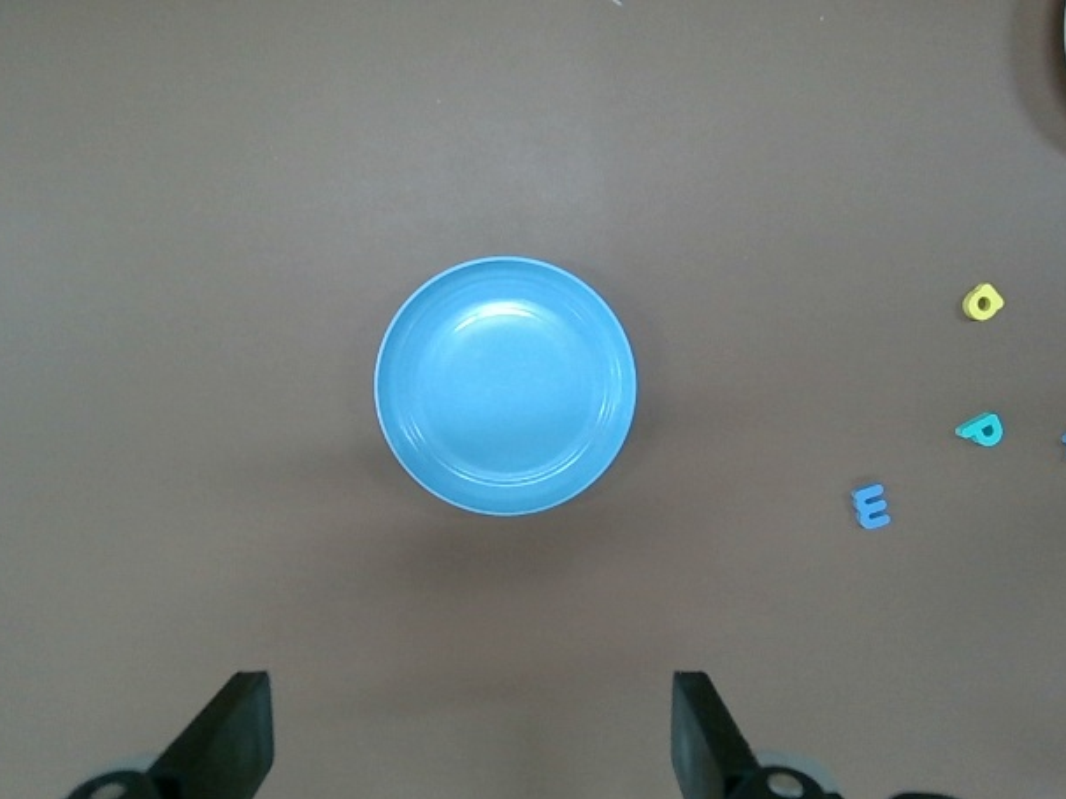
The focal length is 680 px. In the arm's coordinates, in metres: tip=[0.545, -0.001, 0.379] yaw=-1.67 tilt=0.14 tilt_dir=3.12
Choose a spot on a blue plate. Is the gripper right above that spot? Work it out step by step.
Blue plate: at (504, 373)
Where the gripper would land: (497, 399)
Error right in the image ≈ 0.006 m
Error up in the image ≈ 0.021 m
Image right, in the arm's axes = (cos(yaw), sin(yaw)) = (cos(-1.67), sin(-1.67)) = (-0.099, -0.995)
Image up, in the arm's axes = (-sin(yaw), cos(yaw)) = (0.995, -0.099)
Move = error right × image right + error up × image up = 0.006 × (-0.099, -0.995) + 0.021 × (0.995, -0.099) = (0.020, -0.008) m
Target = tip + move = (0.545, -0.001) + (0.020, -0.008) = (0.565, -0.009) m
Distance to move = √(0.020² + (-0.008)²) = 0.022 m
Lined up (within 0.02 m)? 0.022 ≥ 0.02, so no
